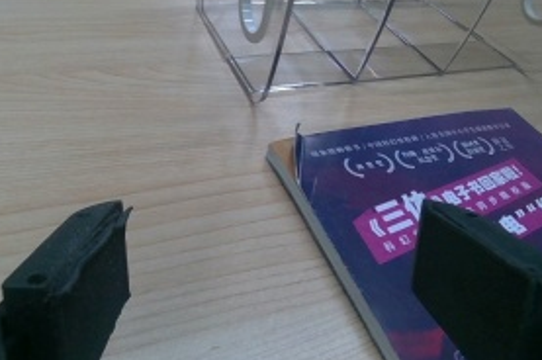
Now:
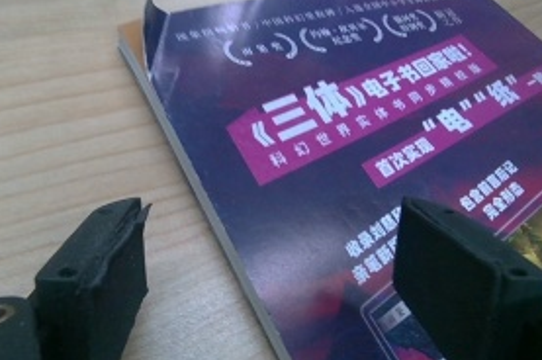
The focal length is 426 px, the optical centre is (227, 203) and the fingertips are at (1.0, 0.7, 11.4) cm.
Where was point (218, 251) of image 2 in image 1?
[349, 308]
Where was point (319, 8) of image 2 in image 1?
[407, 135]
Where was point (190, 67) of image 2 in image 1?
[323, 177]
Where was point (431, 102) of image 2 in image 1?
[494, 210]
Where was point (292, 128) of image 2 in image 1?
[396, 224]
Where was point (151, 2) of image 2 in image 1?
[297, 129]
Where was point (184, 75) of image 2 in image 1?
[320, 182]
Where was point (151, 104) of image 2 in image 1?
[296, 200]
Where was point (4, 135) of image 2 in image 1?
[200, 216]
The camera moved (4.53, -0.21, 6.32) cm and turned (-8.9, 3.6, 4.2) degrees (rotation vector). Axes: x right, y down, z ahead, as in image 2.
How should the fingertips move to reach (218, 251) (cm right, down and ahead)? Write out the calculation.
Match in image 1: (349, 308)
Lens distortion: small
With the camera's turn undone = (349, 308) rotated by (8.9, -3.6, -4.2) degrees = (323, 231)
Disparity in x = 323 - 218 = 105 px
Pixels from centre = 323 - 227 = 96 px
Depth = (focal length * move right - pixels from centre * move ahead) / disparity = (426 * 4.53 - 96 * 6.32) / 105 = (1929.78 - 606.72) / 105 = 1323.06 / 105 = 12.6 cm
Right of the camera = (x - centre x) * depth / focal length = (218 - 227) * 12.6 / 426 = -0.3 cm
Down from the camera = (y - centre y) * depth / focal length = (251 - 203) * 12.6 / 426 = 1.4 cm
Offset = (right, down, depth) - fingertips = (-0.3, 1.4, 12.6) - (1.0, 0.7, 11.4) = (-1.3, 0.7, 1.2) cm
Would closing now pinch that exact spot? maybe
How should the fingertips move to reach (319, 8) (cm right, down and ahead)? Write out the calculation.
Match in image 1: (407, 135)
Lens distortion: small
With the camera's turn undone = (407, 135) rotated by (8.9, -3.6, -4.2) degrees = (375, 55)
Disparity in x = 375 - 319 = 56 px
Pixels from centre = 375 - 227 = 148 px
Depth = (focal length * move right - pixels from centre * move ahead) / disparity = (426 * 4.53 - 148 * 6.32) / 56 = (1929.78 - 935.36) / 56 = 994.42 / 56 = 17.8 cm
Right of the camera = (x - centre x) * depth / focal length = (319 - 227) * 17.8 / 426 = 3.8 cm
Down from the camera = (y - centre y) * depth / focal length = (8 - 203) * 17.8 / 426 = -8.1 cm
Offset = (right, down, depth) - fingertips = (3.8, -8.1, 17.8) - (1.0, 0.7, 11.4) = (2.8, -8.8, 6.4) cm
Would closing now pinch that exact spot? no
